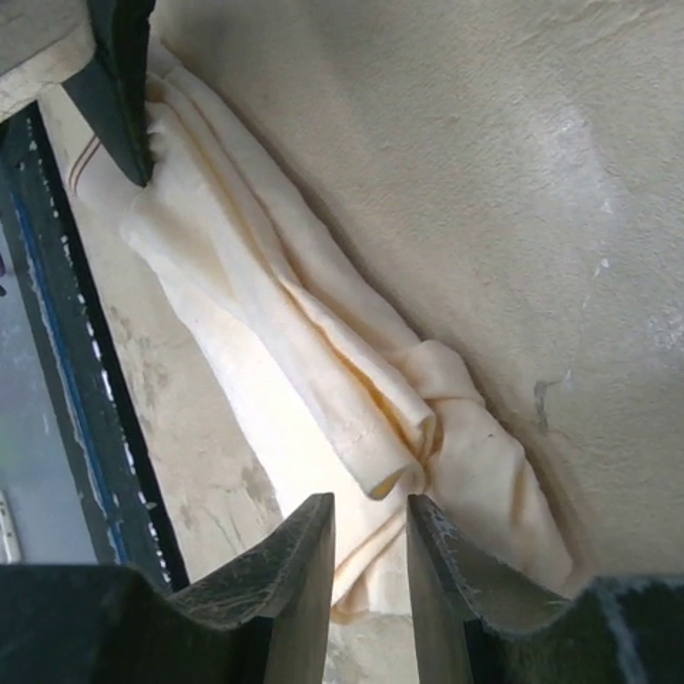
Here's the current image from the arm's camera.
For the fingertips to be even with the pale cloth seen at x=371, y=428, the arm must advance 1.1 cm.
